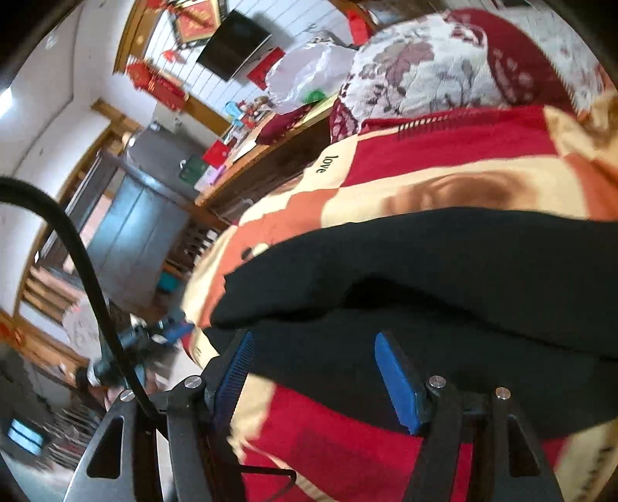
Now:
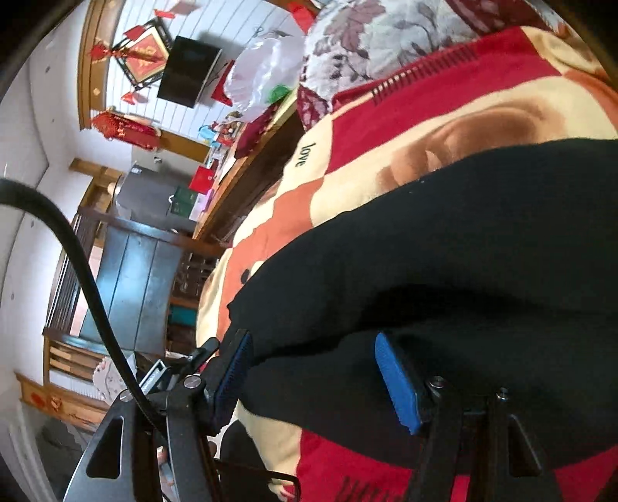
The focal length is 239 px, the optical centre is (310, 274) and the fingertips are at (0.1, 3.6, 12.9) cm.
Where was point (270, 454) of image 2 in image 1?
[238, 408]
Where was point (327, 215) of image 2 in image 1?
[335, 221]
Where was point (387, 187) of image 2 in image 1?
[388, 213]
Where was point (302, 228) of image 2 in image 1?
[311, 226]
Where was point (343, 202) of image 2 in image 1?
[350, 214]
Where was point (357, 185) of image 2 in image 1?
[364, 204]
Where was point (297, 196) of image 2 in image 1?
[313, 198]
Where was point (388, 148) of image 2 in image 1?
[397, 181]
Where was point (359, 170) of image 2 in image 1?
[368, 192]
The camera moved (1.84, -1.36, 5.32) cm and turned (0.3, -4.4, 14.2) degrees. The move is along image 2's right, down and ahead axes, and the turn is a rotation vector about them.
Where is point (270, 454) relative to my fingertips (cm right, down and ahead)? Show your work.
Match in image 1: (238, 408)
Lens distortion: too large to triangulate
Depth by eye ≈ 20.3 cm
Right of the camera ≈ -4.4 cm
Down from the camera ≈ 19.7 cm
From the fingertips = (right, down, depth) - fingertips = (-4.4, 19.7, 20.3) - (0.1, 3.6, 12.9) = (-4.5, 16.1, 7.4) cm
Between the fingers? no
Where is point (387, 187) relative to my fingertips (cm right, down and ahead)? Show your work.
Match in image 1: (388, 213)
Lens distortion: small
With the camera's turn undone = (388, 213) rotated by (-0.3, 4.4, -14.2) degrees = (391, 193)
Shift in y = 193 - 187 = 6 px, too small to triangulate
Depth by eye ≈ 17.7 cm
Right of the camera ≈ 6.3 cm
Down from the camera ≈ -7.0 cm
From the fingertips = (right, down, depth) - fingertips = (6.3, -7.0, 17.7) - (0.1, 3.6, 12.9) = (6.2, -10.6, 4.8) cm
Between the fingers? no
